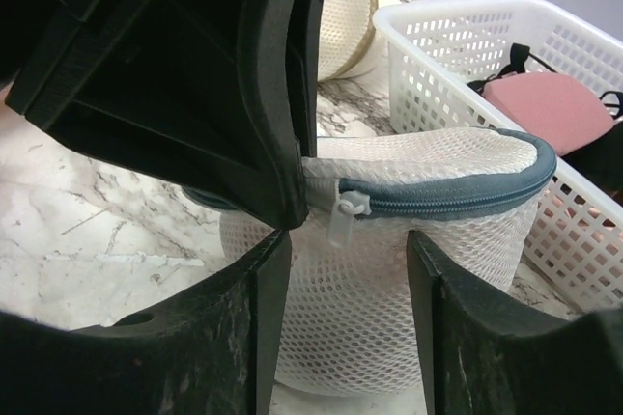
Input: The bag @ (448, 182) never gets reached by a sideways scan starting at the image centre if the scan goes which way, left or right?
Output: Left
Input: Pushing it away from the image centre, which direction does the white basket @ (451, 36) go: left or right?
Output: Right
